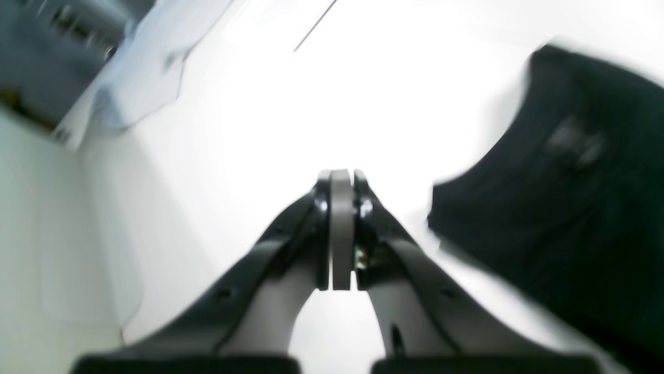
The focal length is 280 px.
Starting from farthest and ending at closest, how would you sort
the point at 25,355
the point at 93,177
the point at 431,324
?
1. the point at 93,177
2. the point at 25,355
3. the point at 431,324

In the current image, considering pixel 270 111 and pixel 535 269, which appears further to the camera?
pixel 270 111

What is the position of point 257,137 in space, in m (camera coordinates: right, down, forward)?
(-0.121, -0.079, 0.424)

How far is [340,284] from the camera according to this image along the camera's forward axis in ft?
0.327

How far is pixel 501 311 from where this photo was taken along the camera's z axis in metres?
0.199

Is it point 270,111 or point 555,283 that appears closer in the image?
point 555,283

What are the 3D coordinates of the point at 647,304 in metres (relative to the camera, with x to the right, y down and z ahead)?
(0.182, 0.067, 0.161)

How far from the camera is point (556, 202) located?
0.672ft

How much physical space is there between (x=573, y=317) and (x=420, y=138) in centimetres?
18.1

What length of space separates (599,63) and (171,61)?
2.746ft

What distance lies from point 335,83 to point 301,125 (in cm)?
7.1

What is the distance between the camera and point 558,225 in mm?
199

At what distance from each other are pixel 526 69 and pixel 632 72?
7.1 cm

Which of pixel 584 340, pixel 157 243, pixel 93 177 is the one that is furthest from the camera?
pixel 93 177

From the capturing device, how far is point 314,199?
9.9cm

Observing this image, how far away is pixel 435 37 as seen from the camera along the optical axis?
12.45 inches

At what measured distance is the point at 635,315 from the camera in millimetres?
162

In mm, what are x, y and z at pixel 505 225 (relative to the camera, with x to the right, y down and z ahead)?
(130, 27, 218)

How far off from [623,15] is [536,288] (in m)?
0.232

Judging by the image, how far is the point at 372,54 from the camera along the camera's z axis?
0.358 metres

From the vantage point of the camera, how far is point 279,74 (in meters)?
0.457
